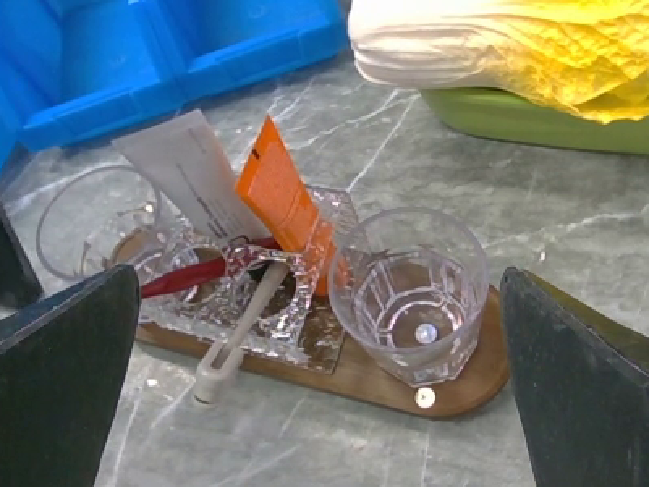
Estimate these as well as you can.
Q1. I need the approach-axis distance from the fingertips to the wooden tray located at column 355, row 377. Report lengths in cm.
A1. About 9.1cm, forward only.

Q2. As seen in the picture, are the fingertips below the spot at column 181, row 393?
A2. No.

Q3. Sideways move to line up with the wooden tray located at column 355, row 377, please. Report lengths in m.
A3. From here, 0.016m to the right.

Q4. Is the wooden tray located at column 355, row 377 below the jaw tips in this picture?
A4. Yes.

